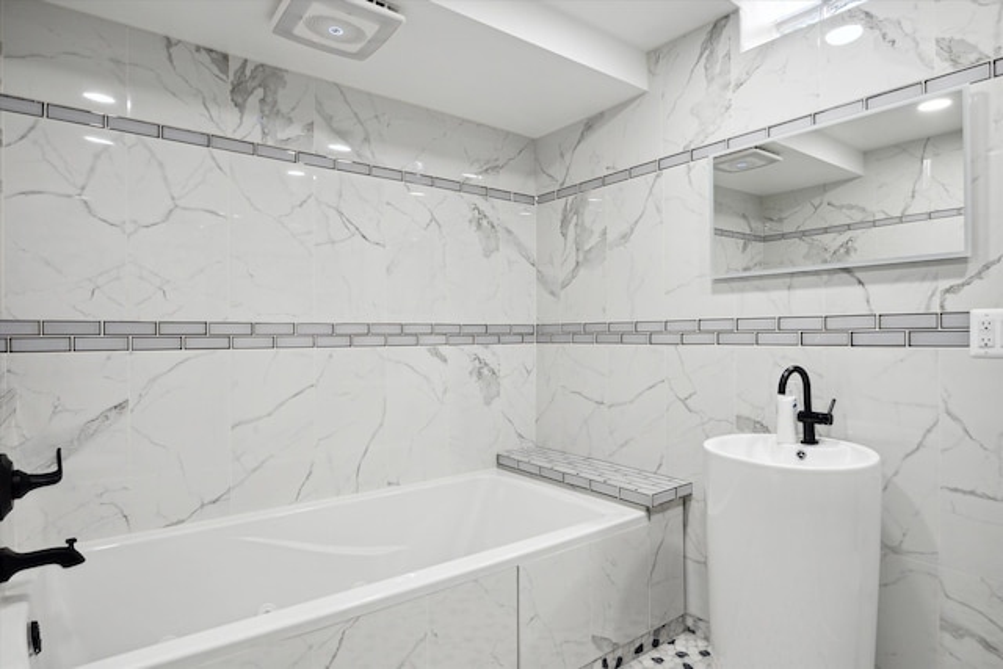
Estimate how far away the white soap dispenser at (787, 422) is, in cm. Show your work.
Edge pixels: (785, 395), (787, 443)
Actual size ≈ 15.4 cm
Apparent size = √((787 − 785)² + (443 − 395)²) = 48 px
Focal length ≈ 590 px
Depth = focal length × actual size ÷ apparent size = 590 × 15.4 ÷ 48 = 189.3 cm
